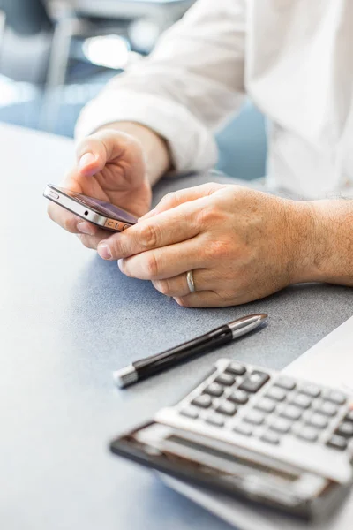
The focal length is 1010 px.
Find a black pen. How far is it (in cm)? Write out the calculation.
Position in the image: (187, 350)
Edge pixels: (115, 380), (266, 316)
Size in the image = sqrt((266 - 115)**2 + (380 - 316)**2) = 164 px
Physical size ~ 11.8 cm
Distance from the camera = focal length * physical size / size in the image = 1010 * 11.8 / 164 = 72.7 cm
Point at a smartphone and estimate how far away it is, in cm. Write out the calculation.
Position in the image: (91, 208)
Edge pixels: (44, 190), (135, 223)
Size in the image = sqrt((135 - 44)**2 + (223 - 190)**2) = 97 px
Physical size ~ 7.6 cm
Distance from the camera = focal length * physical size / size in the image = 1010 * 7.6 / 97 = 79.1 cm
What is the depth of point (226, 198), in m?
0.810
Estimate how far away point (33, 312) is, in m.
0.785
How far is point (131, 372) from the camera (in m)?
0.697
